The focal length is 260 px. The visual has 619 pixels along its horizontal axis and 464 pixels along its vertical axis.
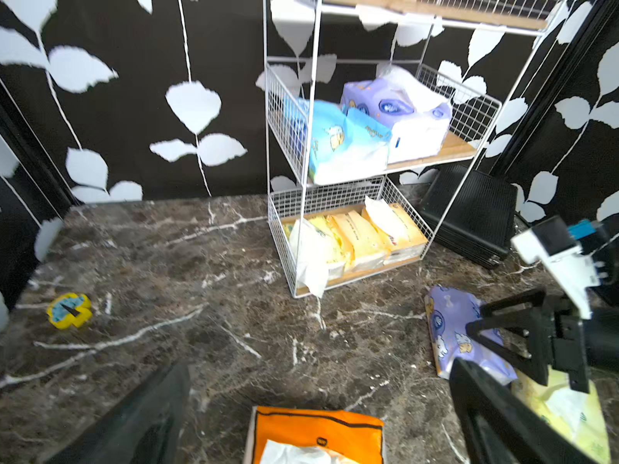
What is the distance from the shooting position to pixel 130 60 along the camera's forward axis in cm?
46.8

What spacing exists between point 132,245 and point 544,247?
653 millimetres

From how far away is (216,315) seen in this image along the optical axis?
0.455m

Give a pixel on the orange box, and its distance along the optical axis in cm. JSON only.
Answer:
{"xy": [317, 434], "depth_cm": 28.4}

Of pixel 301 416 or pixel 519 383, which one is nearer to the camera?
pixel 301 416

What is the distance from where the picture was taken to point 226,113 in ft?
1.842

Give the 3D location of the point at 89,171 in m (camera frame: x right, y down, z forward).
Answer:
(-0.470, -0.122, 0.585)

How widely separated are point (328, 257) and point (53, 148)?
1.898 ft

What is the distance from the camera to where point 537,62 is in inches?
24.21

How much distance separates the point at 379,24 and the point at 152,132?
0.507m

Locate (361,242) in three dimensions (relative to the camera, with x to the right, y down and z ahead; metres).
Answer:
(0.101, 0.019, 0.498)

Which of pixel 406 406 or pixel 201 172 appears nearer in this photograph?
pixel 406 406

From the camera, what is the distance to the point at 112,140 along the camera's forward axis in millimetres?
553

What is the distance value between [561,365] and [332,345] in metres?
0.289

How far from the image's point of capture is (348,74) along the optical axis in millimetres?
554

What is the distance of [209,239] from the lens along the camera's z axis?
0.564 metres

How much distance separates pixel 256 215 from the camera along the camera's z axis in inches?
24.64

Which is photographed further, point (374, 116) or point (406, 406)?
point (406, 406)
